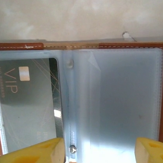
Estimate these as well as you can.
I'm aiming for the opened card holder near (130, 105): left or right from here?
Right.
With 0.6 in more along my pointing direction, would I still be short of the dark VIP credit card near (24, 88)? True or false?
True.
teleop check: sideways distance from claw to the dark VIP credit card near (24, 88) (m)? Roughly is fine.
0.06 m left.
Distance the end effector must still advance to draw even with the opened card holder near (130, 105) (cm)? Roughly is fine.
~2 cm.
